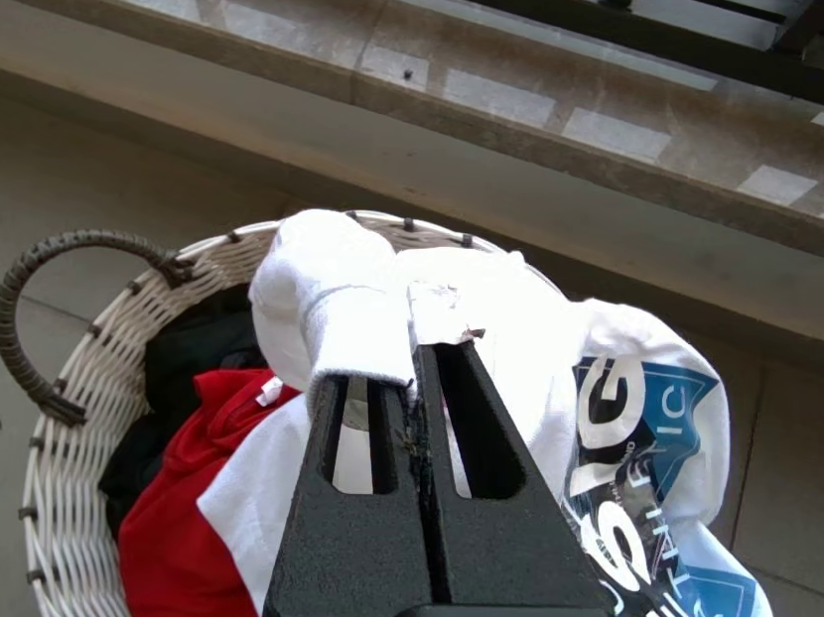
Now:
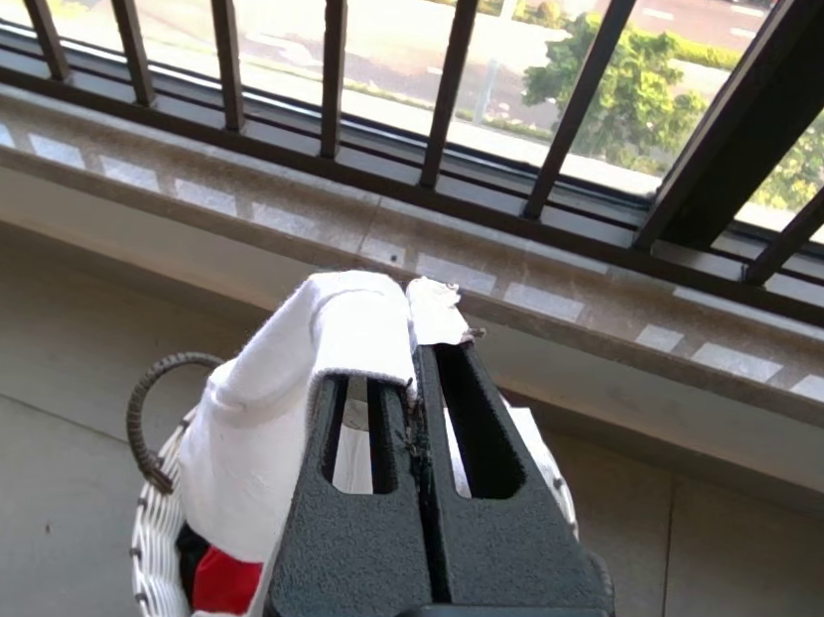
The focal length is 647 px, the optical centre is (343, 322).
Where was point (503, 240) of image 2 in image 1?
[570, 45]
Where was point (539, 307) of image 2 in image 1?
[616, 145]
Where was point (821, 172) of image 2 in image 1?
out of view
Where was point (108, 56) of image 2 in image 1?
out of view
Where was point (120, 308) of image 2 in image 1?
[72, 152]
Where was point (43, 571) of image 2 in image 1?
out of view
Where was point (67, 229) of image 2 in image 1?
out of view
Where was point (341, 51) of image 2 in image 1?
out of view
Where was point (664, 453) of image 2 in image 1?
[759, 336]
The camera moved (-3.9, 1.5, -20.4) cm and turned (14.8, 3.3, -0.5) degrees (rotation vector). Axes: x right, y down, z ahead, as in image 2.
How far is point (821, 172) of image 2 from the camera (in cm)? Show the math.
Match in image 1: out of view, so can't triangulate
Depth by eye ≈ 64.8 cm
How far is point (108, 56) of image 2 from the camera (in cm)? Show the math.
Match in image 1: out of view, so can't triangulate
Depth by eye ≈ 88.2 cm
